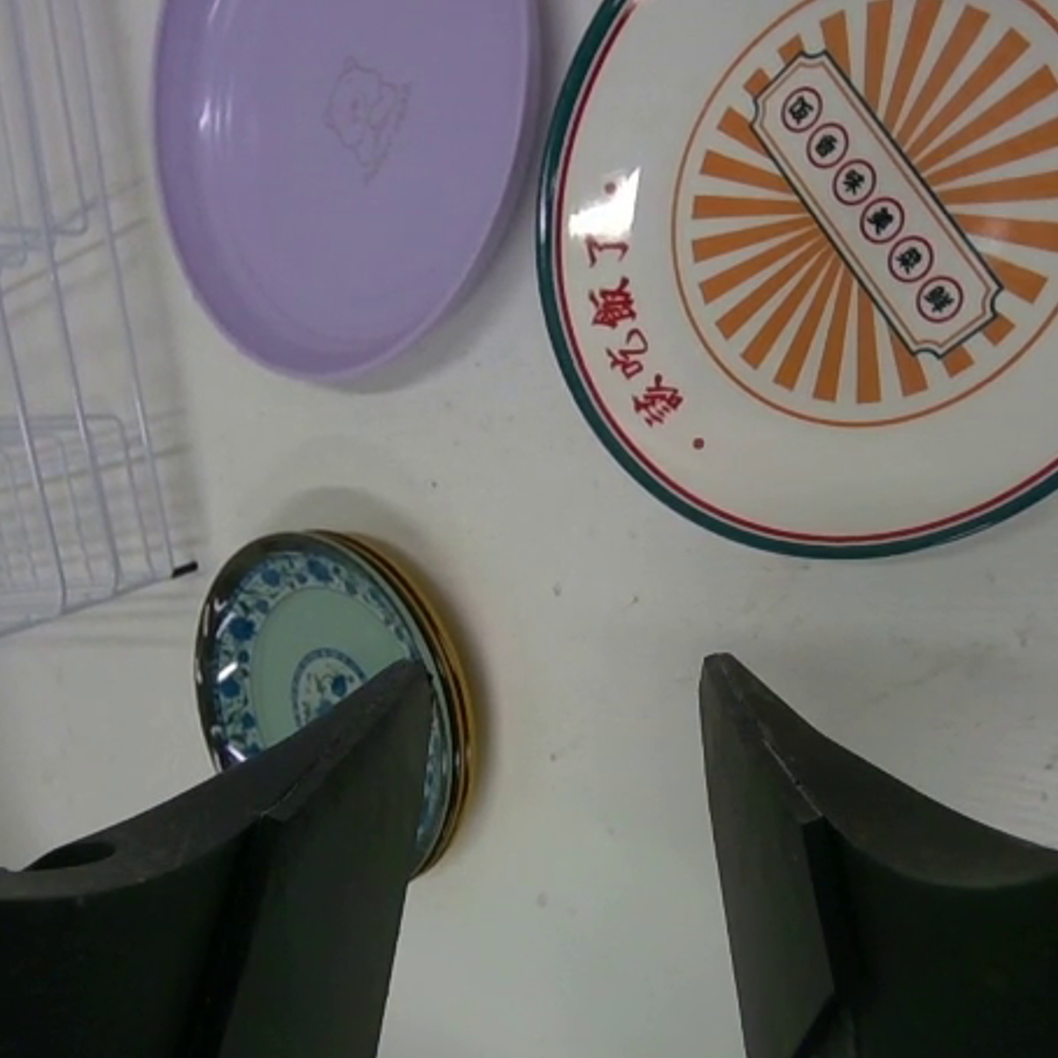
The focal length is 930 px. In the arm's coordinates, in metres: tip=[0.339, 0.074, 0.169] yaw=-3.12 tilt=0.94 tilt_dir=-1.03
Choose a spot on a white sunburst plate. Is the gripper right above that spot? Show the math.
White sunburst plate: at (884, 252)
Going straight down, the gripper lands at: (854, 580)
Gap right in the image ≈ 0.014 m
Gap up in the image ≈ 0.087 m
Image right, in the arm's axes = (cos(yaw), sin(yaw)) = (cos(-3.12), sin(-3.12)) = (-1.000, -0.022)
Image up, in the arm's axes = (-sin(yaw), cos(yaw)) = (0.022, -1.000)
Move = gap right × image right + gap up × image up = 0.014 × (-1.000, -0.022) + 0.087 × (0.022, -1.000) = (-0.012, -0.087) m
Target = tip + move = (0.339, 0.074) + (-0.012, -0.087) = (0.327, -0.013) m
Distance to move = √((-0.012)² + (-0.087)²) = 0.088 m
Lined up (within 0.02 m)? 0.088 ≥ 0.02, so no
